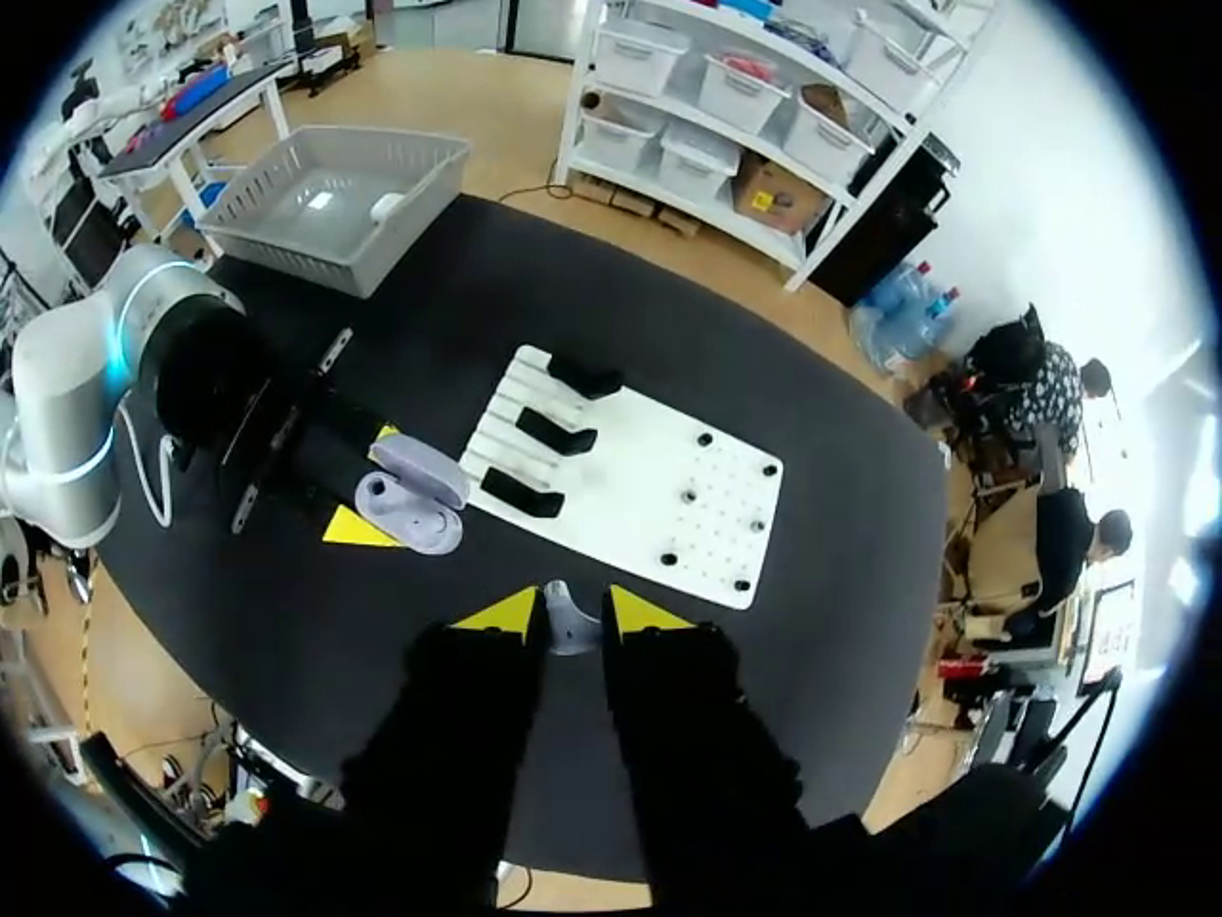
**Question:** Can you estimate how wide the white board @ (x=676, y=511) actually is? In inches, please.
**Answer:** 6.2 in.

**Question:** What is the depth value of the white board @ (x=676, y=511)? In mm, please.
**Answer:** 357 mm.

